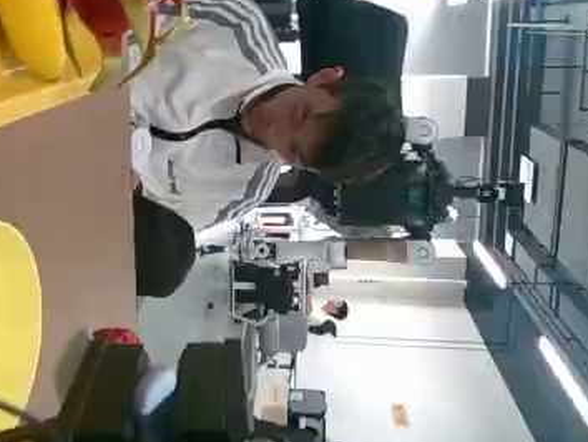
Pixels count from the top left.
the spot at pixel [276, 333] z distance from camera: 230.0 inches
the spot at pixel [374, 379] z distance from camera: 253.2 inches
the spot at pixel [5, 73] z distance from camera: 15.5 inches
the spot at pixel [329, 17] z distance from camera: 50.3 inches
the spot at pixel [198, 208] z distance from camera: 48.0 inches
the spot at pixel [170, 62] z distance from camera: 43.6 inches
